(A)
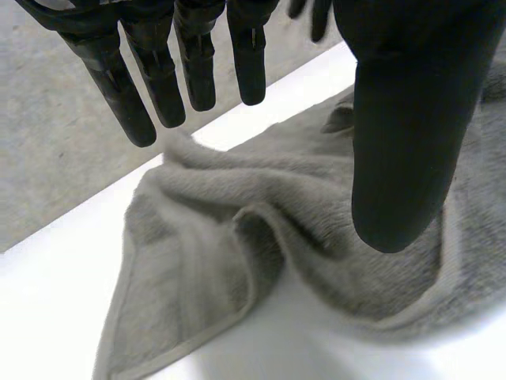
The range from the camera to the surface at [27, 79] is 562 mm.
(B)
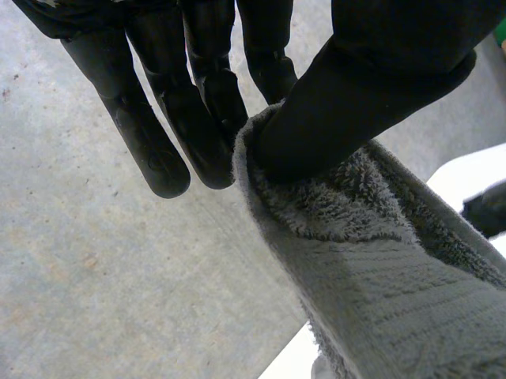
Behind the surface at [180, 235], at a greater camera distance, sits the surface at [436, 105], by 329 mm.
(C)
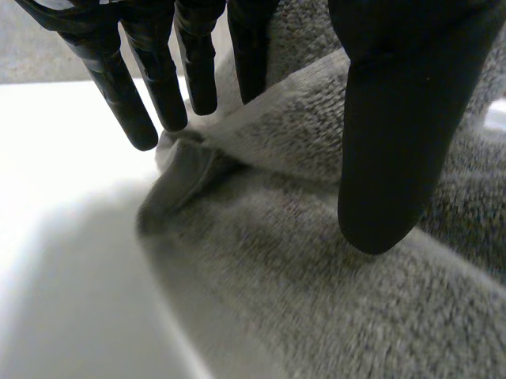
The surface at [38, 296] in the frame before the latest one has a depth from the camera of 560 mm.
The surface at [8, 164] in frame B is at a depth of 579 mm.
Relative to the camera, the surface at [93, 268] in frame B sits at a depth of 596 mm.
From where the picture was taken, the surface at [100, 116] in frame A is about 633 mm away.
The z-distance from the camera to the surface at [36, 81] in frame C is 538 mm.
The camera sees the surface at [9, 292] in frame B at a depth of 547 mm.
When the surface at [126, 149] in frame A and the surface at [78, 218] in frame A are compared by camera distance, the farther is the surface at [126, 149] in frame A.
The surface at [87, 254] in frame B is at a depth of 597 mm.
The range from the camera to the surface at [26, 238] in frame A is 586 mm.
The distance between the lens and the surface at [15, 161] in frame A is 577 mm.
